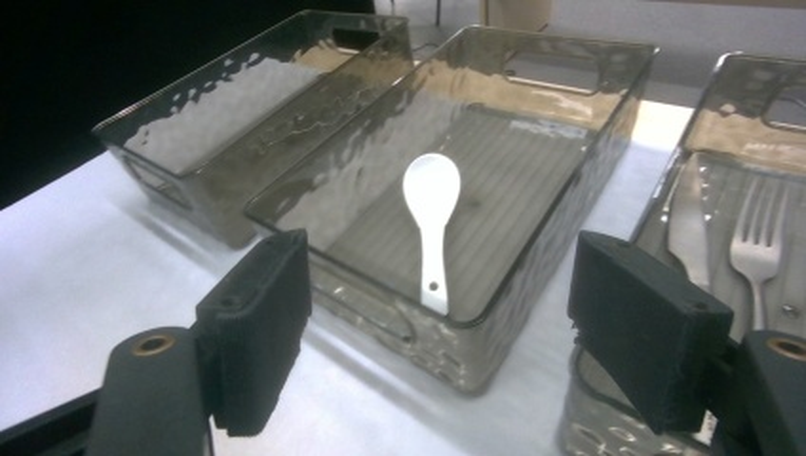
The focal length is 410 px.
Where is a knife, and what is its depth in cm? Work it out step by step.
Pixel: (687, 215)
Opposite edges: (670, 224), (704, 221)
Size in pixels = sqrt((704 - 670)^2 + (224 - 221)^2) = 34 px
Physical size ≈ 2.1 cm
Depth = focal length * physical size / size in pixels = 410 * 2.1 / 34 = 25.3 cm
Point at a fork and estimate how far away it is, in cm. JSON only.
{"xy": [757, 242], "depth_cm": 25.2}
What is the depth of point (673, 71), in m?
1.386
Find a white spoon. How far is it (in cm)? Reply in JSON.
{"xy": [432, 183], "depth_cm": 30.8}
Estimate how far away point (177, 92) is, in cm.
39.0
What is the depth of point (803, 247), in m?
0.245
